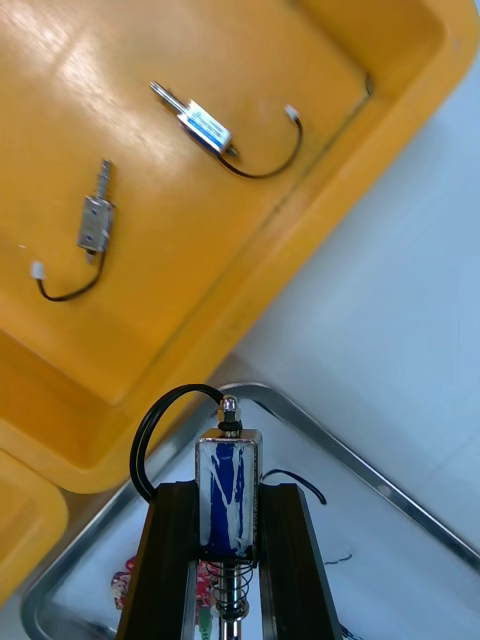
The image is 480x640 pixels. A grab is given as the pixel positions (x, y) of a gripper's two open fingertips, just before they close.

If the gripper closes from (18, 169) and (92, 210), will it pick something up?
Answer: No

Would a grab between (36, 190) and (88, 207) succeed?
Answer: No

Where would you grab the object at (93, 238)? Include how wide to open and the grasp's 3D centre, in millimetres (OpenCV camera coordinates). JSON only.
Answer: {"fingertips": [[68, 206], [130, 219]], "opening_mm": 37, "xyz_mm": [-79, -59, 238]}

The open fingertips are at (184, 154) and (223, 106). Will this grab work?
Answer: Yes

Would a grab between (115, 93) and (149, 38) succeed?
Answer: No

